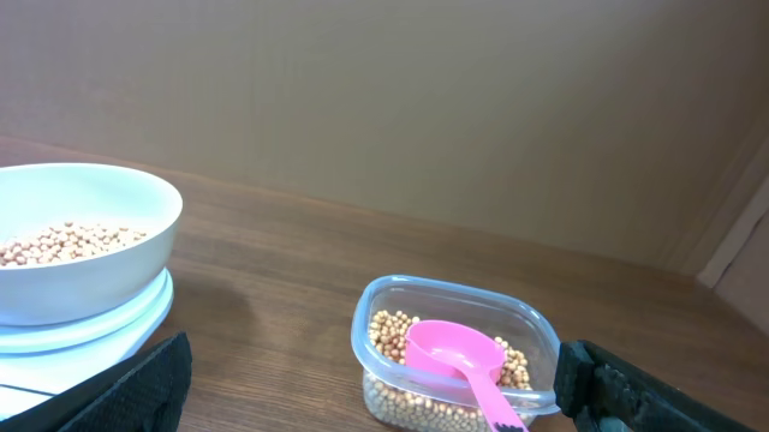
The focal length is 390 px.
Q1. Moving the white scale near 54,354 which way, left or right, would make it less off-centre in the picture?
A1. right

Q2. Suppose the image were accidentally flipped left-to-right. On which side of centre would the bowl near 54,193 then be, right or left?
A2. right

Q3. A gripper heading camera-right to come level with the pink scoop near 449,349 halts here. Which error is this, overshot or stopped short?
A3. stopped short

